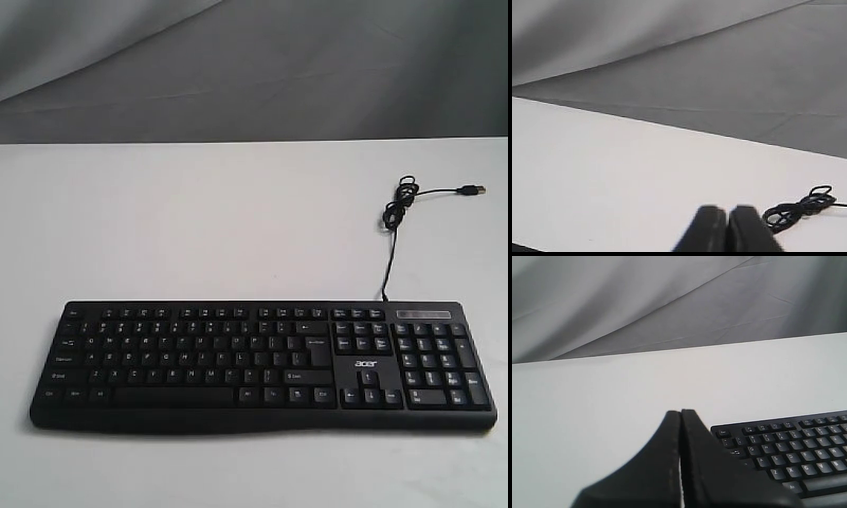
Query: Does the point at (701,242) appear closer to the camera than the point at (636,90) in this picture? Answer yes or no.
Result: yes
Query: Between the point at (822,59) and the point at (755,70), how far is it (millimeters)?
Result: Close to 160mm.
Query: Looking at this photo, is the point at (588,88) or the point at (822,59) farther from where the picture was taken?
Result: I think the point at (588,88).
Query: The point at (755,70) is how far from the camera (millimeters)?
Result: Close to 1187mm.
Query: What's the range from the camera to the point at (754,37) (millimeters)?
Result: 1158mm, roughly.
